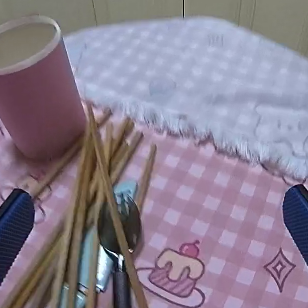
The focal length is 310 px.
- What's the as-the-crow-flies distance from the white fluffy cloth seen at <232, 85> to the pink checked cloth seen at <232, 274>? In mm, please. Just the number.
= 207
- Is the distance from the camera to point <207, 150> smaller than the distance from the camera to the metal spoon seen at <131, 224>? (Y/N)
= N
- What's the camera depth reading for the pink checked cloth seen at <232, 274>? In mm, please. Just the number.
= 217
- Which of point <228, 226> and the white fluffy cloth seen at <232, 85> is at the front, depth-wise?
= point <228, 226>
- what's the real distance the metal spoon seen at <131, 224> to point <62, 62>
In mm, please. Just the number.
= 139
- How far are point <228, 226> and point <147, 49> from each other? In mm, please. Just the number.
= 247
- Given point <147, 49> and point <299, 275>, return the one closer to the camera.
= point <299, 275>
